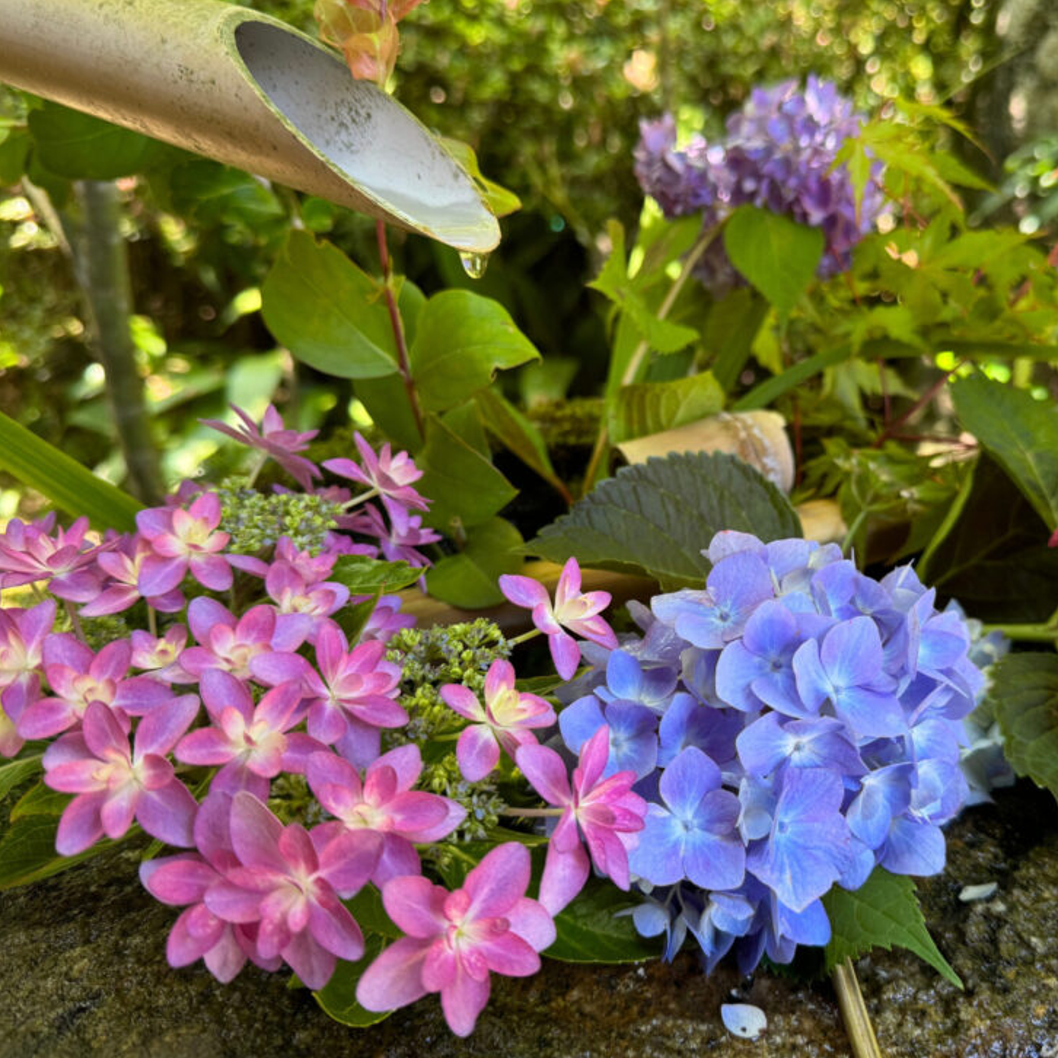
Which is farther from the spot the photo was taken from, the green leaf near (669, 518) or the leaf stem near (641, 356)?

the leaf stem

